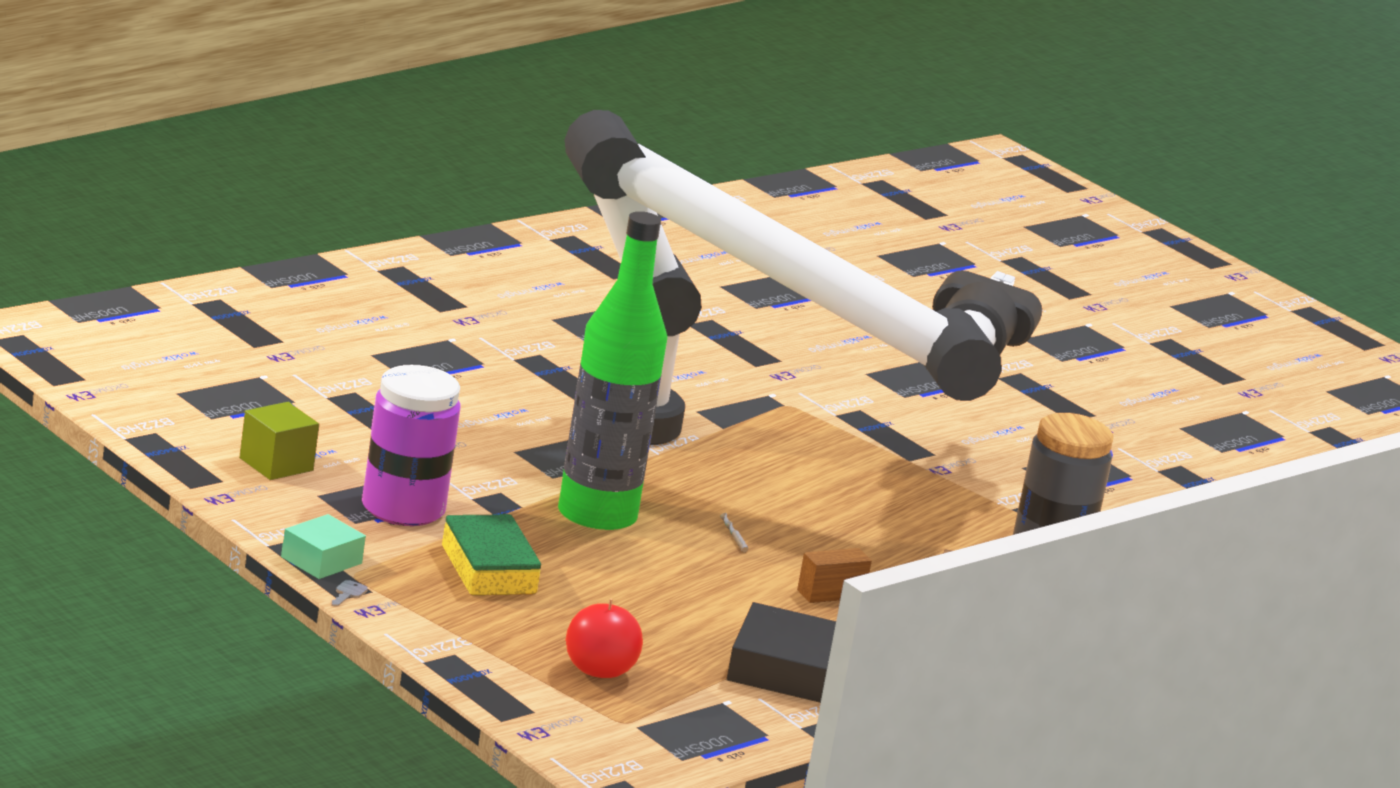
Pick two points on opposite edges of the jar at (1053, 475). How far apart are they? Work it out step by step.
Actual size ≈ 7.5 cm
Edge pixels: (1026, 470), (1105, 486)
Size in the image = √((1105 - 1026)² + (486 - 470)²) = 81 px
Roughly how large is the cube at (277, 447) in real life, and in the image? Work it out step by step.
Actual size ≈ 7.3 cm
Edge pixels: (274, 479), (283, 403)
Size in the image = √((283 - 274)² + (479 - 403)²) = 77 px
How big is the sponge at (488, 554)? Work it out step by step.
Actual size ≈ 8.2 cm
Edge pixels: (447, 554), (535, 554)
Size in the image = 535 - 447 = 88 px
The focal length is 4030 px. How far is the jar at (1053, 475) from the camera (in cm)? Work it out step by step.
Depth = focal length · actual size / size in the image = 4030 · 7.5 / 81 = 373.1 cm
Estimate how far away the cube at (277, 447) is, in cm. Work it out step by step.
Depth = focal length · actual size / size in the image = 4030 · 7.3 / 77 = 382.1 cm
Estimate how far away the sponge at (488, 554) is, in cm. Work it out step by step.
Depth = focal length · actual size / size in the image = 4030 · 8.2 / 88 = 375.5 cm
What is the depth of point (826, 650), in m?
3.534
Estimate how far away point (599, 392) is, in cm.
370.5
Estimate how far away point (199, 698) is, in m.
4.774
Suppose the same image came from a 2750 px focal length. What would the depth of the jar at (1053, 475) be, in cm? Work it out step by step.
Depth = focal length · actual size / size in the image = 2750 · 7.5 / 81 = 254.6 cm
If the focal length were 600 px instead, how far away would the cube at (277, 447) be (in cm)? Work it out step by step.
Depth = focal length · actual size / size in the image = 600 · 7.3 / 77 = 56.9 cm
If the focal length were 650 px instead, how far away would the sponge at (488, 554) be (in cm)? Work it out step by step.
Depth = focal length · actual size / size in the image = 650 · 8.2 / 88 = 60.6 cm
